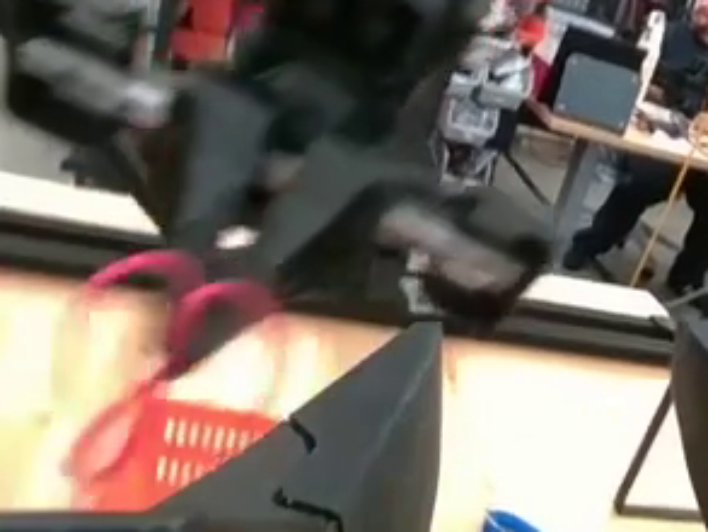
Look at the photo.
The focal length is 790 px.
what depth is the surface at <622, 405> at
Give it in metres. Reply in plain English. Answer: From where the picture was taken, the surface at <622, 405> is about 0.692 metres away.
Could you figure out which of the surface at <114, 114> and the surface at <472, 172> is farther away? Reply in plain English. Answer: Depth comparison of the surface at <114, 114> and the surface at <472, 172>: the farther is the surface at <472, 172>.
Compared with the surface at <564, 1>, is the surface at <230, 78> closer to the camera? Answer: Yes.
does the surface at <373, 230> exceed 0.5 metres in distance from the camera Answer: No.
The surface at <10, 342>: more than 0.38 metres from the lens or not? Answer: Yes.
